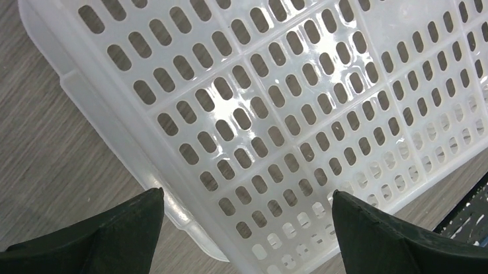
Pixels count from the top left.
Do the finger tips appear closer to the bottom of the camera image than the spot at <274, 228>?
no
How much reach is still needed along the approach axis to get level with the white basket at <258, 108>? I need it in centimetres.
1.6 cm
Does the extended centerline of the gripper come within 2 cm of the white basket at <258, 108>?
no
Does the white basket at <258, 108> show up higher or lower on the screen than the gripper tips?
higher
